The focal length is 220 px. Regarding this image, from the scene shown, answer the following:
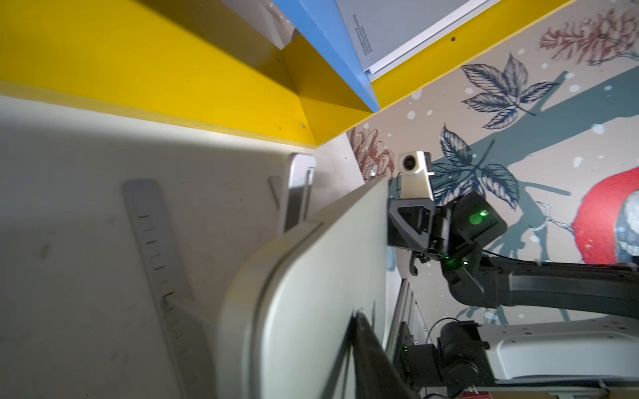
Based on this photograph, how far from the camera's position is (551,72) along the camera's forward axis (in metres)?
0.55

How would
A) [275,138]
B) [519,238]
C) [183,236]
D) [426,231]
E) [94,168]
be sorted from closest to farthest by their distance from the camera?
1. [94,168]
2. [183,236]
3. [426,231]
4. [275,138]
5. [519,238]

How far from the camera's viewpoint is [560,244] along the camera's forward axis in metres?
0.57

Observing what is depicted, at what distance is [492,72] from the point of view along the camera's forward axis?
0.61m

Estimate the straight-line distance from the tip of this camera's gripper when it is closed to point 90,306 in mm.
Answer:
121

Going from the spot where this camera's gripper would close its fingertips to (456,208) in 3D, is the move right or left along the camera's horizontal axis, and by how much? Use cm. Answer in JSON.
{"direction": "right", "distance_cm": 22.7}

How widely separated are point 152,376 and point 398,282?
0.63 meters

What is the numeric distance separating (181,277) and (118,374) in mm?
54

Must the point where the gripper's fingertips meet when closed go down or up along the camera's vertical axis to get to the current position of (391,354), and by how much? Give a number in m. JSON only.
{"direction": "down", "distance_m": 0.231}

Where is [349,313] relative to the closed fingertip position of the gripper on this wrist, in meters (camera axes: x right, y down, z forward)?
(0.014, -0.003, 0.000)

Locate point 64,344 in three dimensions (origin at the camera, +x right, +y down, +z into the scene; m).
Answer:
(-0.120, 0.067, 0.107)

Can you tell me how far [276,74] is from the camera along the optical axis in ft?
1.29

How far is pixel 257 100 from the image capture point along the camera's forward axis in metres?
0.31

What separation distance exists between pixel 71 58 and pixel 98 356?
16.6 centimetres

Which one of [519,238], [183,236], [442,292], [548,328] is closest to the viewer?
[183,236]

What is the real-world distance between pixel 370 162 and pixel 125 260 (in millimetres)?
722

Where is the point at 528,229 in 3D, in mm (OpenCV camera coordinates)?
(567, 86, 596)

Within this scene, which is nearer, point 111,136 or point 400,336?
point 111,136

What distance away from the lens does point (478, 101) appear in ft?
2.06

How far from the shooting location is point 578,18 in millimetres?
527

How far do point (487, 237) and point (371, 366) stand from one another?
0.38 metres

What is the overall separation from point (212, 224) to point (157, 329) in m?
0.08

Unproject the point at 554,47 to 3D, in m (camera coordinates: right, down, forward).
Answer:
(0.588, -0.339, 0.549)

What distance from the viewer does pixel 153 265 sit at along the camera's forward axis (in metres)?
0.15

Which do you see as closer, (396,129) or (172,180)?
(172,180)

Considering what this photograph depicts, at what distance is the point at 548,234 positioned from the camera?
579 mm

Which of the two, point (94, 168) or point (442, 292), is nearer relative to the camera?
point (94, 168)
